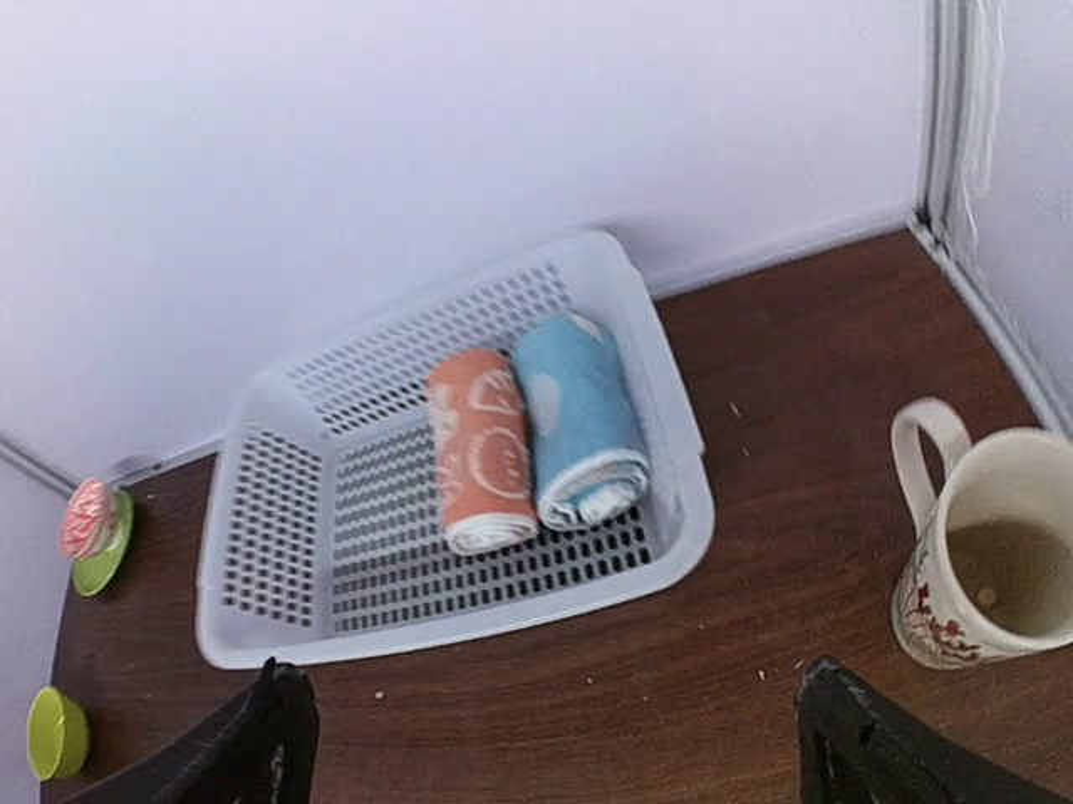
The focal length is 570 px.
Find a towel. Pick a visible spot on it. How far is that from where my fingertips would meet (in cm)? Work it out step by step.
Where the fingertips would meet: pixel (554, 702), depth ~ 9.2 cm
Towel: pixel (590, 459), depth ~ 33.6 cm
Forward = object depth - fingertip depth = 33.6 - 9.2 = 24.4 cm
Right of the fingertips ~ 2.6 cm
Down from the fingertips ~ -1.8 cm
Distance = sqrt(forward**2 + right**2 + down**2) = sqrt(24.4**2 + 2.6**2 + (-1.8)**2) = 24.6 cm
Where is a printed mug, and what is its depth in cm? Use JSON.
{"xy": [984, 585], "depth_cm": 26.0}
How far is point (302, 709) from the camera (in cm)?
9.0
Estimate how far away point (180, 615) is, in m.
0.479
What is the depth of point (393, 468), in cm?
47.5
